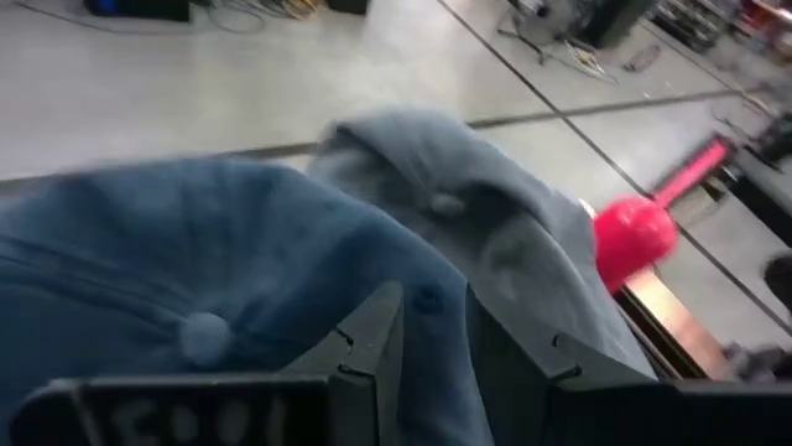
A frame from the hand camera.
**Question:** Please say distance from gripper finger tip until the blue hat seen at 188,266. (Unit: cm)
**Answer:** 8.0

